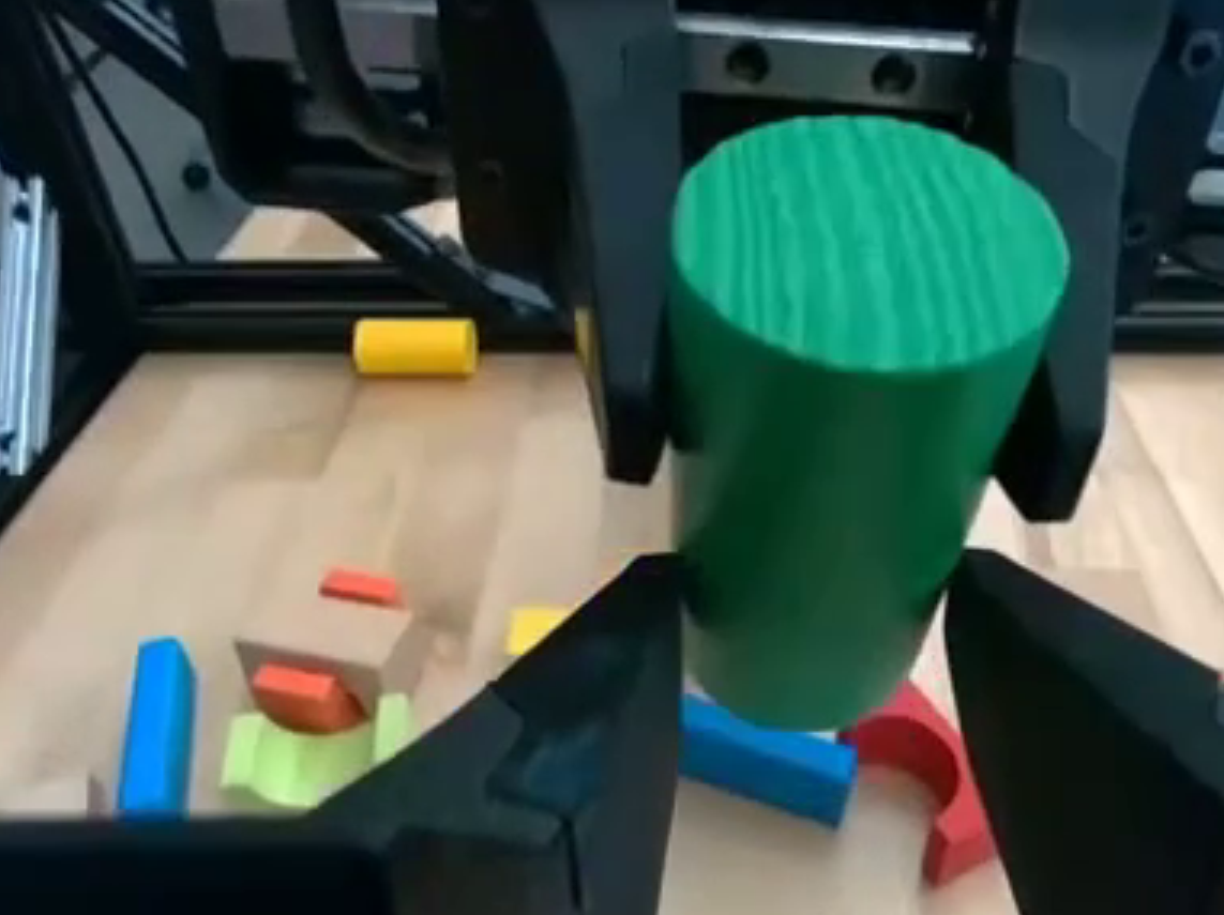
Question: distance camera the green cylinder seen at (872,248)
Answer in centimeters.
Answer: 7.7

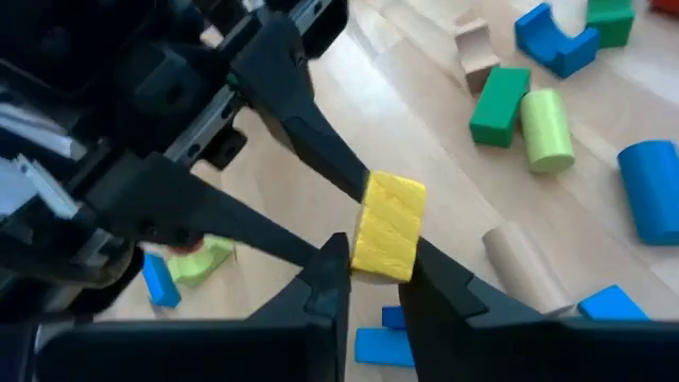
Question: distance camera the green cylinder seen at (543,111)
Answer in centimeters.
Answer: 25.7

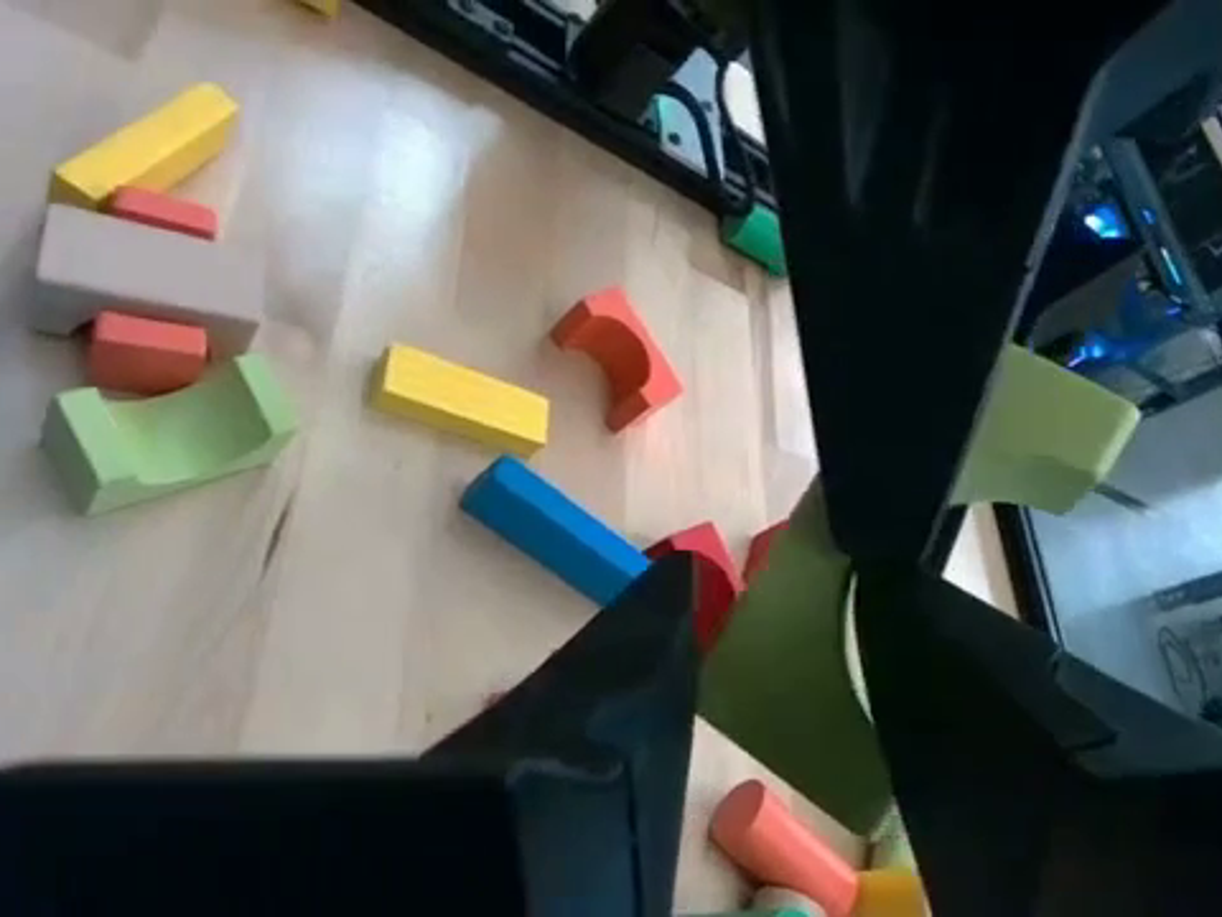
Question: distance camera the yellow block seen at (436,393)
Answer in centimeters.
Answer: 32.9

